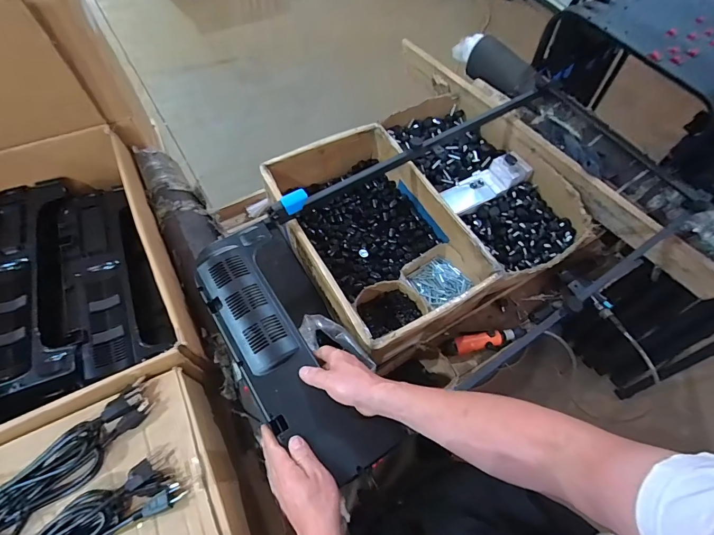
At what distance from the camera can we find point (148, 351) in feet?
2.30

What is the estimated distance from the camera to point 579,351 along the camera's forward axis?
1554 mm

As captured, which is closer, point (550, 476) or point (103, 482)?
point (550, 476)

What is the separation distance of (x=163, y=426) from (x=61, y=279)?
0.41 metres

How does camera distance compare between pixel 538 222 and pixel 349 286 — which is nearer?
pixel 349 286

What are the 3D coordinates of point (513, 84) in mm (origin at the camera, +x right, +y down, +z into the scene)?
(492, -573, 1165)

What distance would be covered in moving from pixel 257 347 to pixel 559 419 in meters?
0.45

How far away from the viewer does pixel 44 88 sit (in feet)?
2.60

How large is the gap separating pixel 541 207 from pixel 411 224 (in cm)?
38.1

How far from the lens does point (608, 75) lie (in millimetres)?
1541

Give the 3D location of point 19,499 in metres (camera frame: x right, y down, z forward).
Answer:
(-0.454, 0.312, 0.499)

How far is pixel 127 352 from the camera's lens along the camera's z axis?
692 millimetres

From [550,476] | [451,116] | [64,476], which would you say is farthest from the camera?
[451,116]

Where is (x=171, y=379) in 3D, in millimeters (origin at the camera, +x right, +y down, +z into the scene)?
(-296, 178, 591)

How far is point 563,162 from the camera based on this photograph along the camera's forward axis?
3.241 feet

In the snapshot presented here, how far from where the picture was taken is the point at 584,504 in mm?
370

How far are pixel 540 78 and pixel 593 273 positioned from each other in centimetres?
61.9

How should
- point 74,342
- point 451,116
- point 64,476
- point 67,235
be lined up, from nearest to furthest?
point 64,476 < point 74,342 < point 67,235 < point 451,116

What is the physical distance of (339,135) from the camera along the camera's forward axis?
0.96 metres

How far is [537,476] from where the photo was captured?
0.41 metres

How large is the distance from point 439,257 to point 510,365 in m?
0.73

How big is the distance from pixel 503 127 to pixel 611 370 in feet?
3.54
